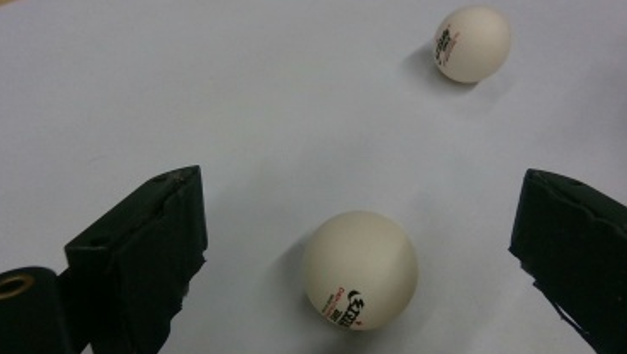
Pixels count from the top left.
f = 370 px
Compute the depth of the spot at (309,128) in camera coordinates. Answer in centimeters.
18.8
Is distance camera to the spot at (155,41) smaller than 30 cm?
Yep.
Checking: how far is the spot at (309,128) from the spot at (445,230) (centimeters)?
8.2
